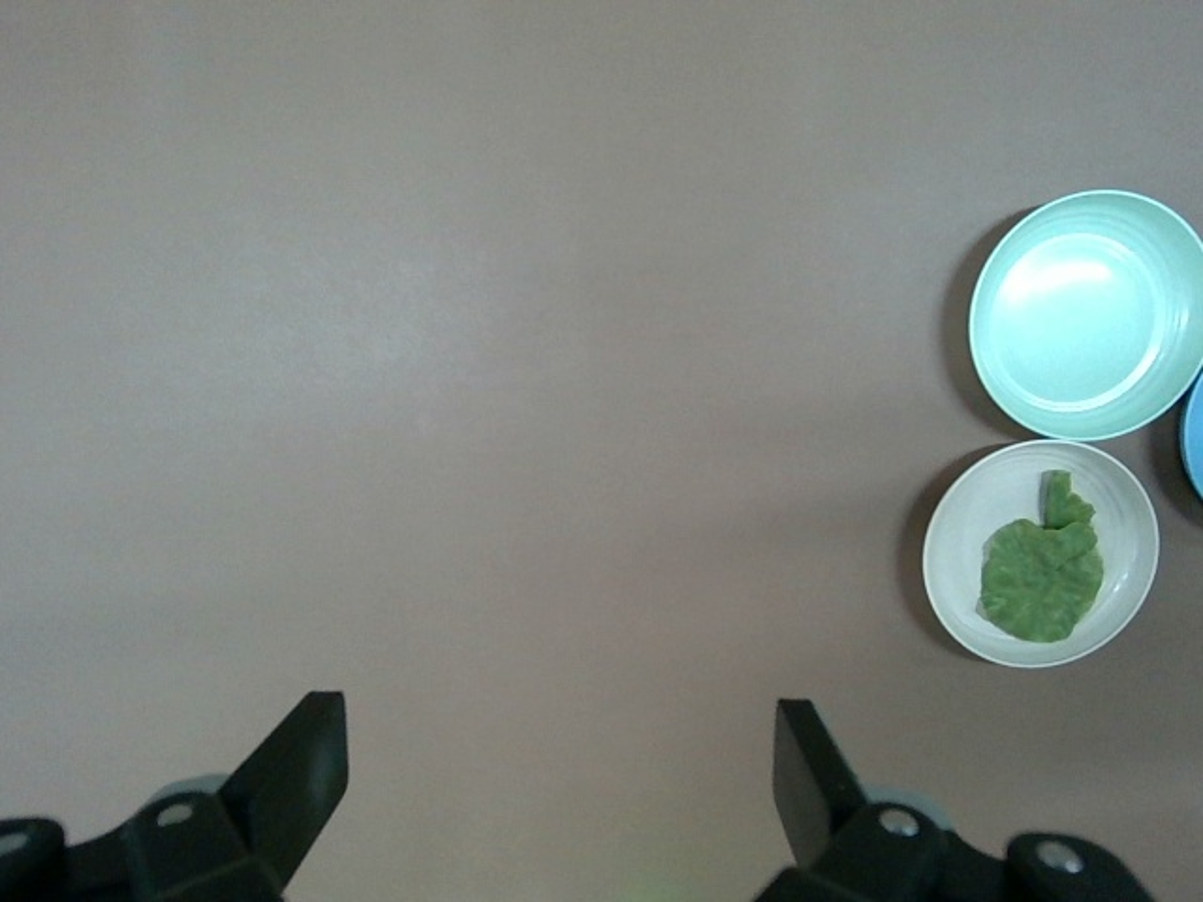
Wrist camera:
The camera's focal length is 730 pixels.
### From the green lettuce near column 1042, row 574, which vertical direction in the image leads to the mint-green plate near column 1087, row 299? Say up or down.
up

### Is the green lettuce near column 1042, row 574 wider than what fits between fingers that open to 0.3 m? True or false?
False

